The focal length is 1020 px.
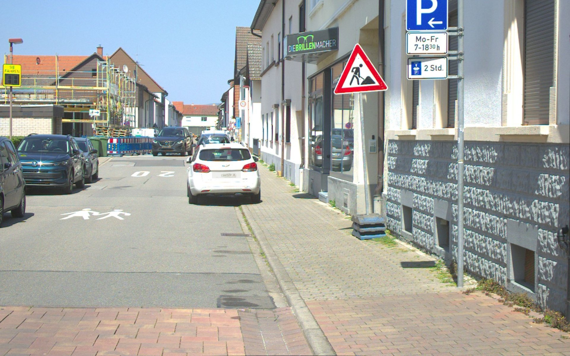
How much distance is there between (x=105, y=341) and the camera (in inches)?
318

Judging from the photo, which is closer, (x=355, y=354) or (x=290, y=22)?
(x=355, y=354)

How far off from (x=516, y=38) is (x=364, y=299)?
115 inches

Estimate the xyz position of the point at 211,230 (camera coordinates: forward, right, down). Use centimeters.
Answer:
(1821, -128, 99)

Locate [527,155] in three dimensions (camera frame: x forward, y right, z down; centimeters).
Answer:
(922, 221, -17)

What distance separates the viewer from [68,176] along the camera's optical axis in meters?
28.2

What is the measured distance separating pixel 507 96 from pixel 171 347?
13.9ft

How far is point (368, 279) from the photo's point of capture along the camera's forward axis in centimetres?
1147

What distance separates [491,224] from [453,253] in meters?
1.93

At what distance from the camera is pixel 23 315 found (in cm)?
918

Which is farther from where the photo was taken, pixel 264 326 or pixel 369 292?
pixel 369 292

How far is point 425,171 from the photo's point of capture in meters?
13.6

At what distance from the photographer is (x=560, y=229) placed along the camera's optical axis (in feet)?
27.2

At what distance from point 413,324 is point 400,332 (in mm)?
392

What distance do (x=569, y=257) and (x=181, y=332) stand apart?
3245mm

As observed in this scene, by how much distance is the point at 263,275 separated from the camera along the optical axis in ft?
39.9

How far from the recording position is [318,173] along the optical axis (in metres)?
27.8

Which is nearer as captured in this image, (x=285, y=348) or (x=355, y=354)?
(x=355, y=354)

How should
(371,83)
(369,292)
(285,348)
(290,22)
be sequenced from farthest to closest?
(290,22) > (371,83) > (369,292) > (285,348)

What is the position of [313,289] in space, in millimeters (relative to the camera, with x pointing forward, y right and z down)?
(10913, 330, 1224)

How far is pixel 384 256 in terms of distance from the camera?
13.4 meters

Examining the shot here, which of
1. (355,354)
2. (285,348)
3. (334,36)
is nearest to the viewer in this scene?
(355,354)

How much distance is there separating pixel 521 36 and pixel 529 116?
0.75 metres
